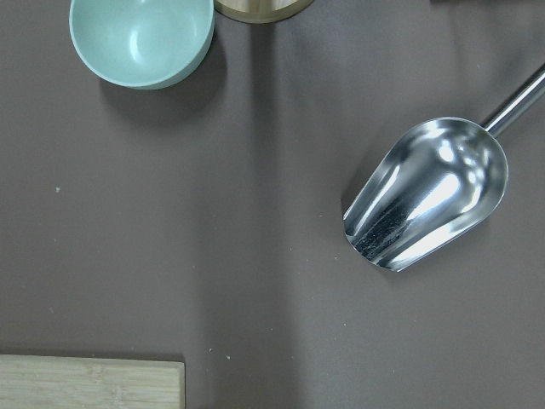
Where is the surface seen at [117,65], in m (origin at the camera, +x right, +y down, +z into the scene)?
(-0.153, -0.135, 0.384)

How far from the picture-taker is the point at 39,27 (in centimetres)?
42.3

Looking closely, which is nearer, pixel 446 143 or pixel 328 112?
pixel 446 143

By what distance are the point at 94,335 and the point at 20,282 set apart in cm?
10.0

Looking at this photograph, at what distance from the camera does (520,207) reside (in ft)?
1.18

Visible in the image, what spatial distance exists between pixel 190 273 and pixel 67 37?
11.12 inches

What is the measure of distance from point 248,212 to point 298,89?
0.431ft

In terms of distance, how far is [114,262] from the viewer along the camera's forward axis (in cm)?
40.2

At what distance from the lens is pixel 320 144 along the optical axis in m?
0.38

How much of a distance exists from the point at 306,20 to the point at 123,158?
9.16 inches

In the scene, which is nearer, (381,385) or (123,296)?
(381,385)

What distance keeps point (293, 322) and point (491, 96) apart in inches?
11.14

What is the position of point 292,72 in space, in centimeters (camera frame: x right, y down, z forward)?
(1.9, -13.0, 38.9)

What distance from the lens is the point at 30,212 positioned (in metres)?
0.41

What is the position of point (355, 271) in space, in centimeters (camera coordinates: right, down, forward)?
(7.8, 6.5, 37.4)

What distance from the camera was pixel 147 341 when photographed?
1.294 ft

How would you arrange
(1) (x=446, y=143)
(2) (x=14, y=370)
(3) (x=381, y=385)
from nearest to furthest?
(1) (x=446, y=143), (3) (x=381, y=385), (2) (x=14, y=370)

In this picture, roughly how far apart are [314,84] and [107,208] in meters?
0.24

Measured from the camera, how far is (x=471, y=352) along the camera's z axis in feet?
1.18

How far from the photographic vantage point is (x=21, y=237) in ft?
1.36

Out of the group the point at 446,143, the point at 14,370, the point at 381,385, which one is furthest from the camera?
the point at 14,370

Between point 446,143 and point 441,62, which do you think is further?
point 441,62

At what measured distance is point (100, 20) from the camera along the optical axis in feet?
1.25
